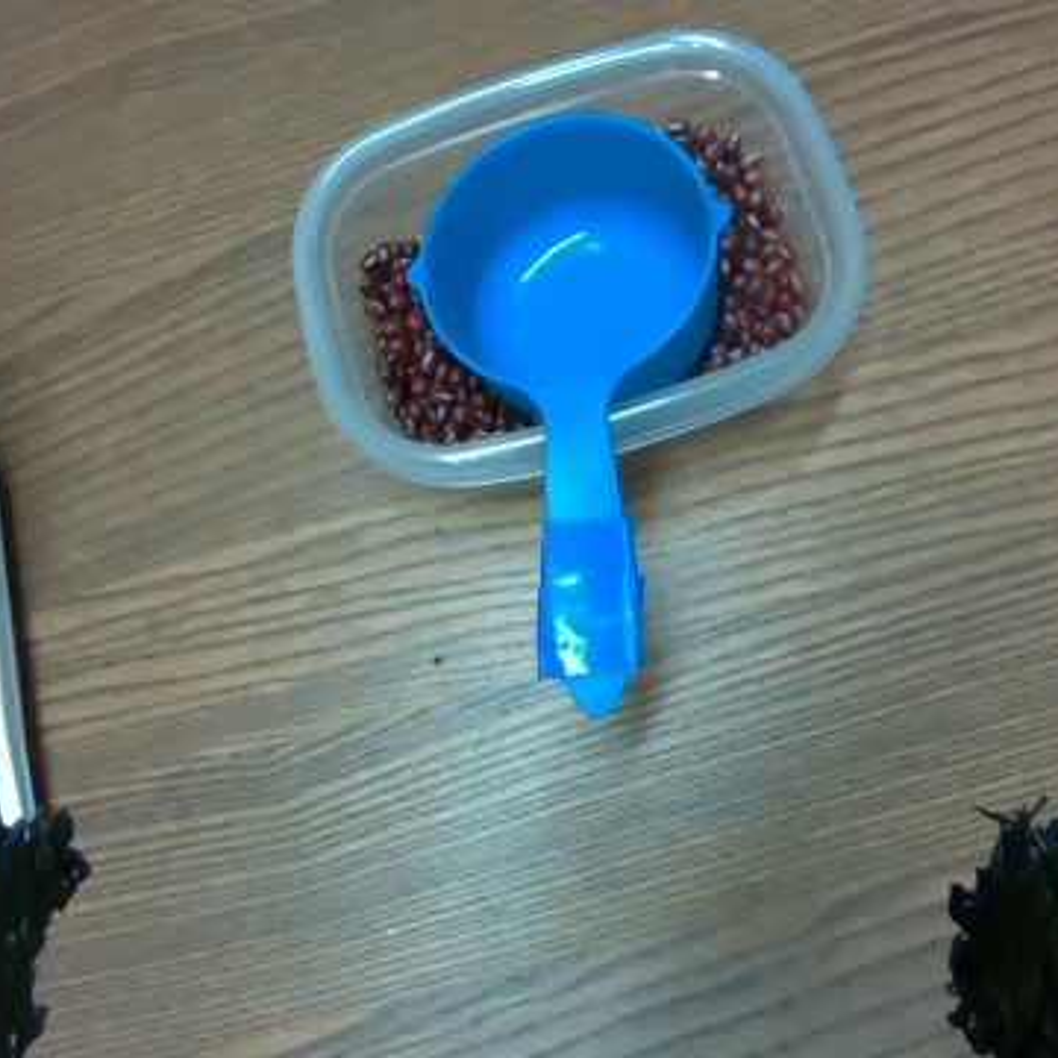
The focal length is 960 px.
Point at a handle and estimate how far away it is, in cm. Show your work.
Location: (592, 583)
Opposite edges: (590, 401), (590, 712)
Size in pixels = 712 − 401 = 311 px
True size ≈ 8.2 cm
Depth = focal length × true size ÷ size in pixels = 960 × 8.2 ÷ 311 = 25.3 cm
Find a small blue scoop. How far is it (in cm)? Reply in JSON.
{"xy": [565, 268], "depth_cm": 31.6}
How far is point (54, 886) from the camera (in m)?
0.096
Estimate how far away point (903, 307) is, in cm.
33.0
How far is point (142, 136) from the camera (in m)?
0.387
